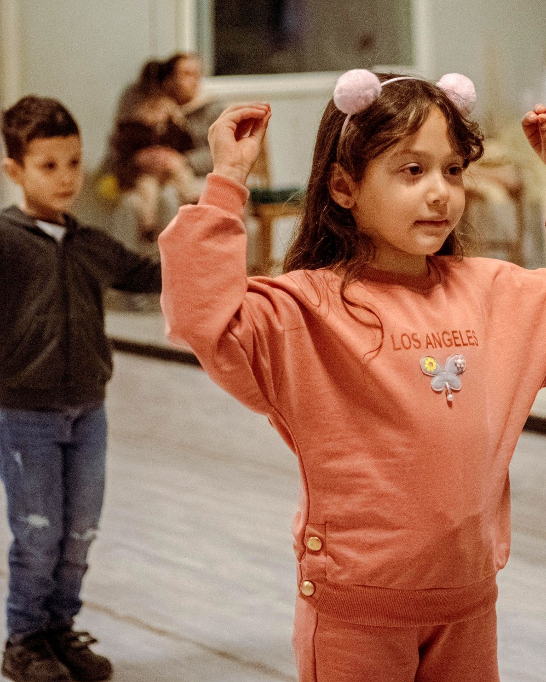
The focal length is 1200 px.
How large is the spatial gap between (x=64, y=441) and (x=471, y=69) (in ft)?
9.69

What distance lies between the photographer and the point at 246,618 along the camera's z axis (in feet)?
9.43

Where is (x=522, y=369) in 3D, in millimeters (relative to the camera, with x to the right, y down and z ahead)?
(334, 38, 1616)

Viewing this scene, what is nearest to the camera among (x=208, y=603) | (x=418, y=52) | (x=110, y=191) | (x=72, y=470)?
(x=72, y=470)

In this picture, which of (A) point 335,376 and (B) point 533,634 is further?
(B) point 533,634

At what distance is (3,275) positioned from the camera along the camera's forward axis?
8.20ft

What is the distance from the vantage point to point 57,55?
591 cm

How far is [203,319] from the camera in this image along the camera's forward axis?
142cm

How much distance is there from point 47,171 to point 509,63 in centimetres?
271

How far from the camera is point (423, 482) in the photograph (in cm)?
151

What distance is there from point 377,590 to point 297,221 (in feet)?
1.70

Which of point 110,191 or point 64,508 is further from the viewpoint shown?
point 110,191

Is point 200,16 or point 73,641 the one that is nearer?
point 73,641

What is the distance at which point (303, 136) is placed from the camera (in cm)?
547

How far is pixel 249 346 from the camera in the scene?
1.47 m

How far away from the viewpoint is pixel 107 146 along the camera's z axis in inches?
250

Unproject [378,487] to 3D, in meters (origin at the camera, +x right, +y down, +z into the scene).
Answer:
(0.13, 0.18, 1.51)

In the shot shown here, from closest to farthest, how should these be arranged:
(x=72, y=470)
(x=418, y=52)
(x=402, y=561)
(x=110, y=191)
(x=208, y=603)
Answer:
(x=402, y=561) → (x=72, y=470) → (x=208, y=603) → (x=418, y=52) → (x=110, y=191)

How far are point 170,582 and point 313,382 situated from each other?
170cm

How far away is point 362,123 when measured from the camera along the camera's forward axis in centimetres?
154

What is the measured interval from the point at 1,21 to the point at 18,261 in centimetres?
332

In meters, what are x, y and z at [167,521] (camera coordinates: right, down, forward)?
(-0.31, 0.53, 3.56)

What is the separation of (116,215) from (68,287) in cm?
389
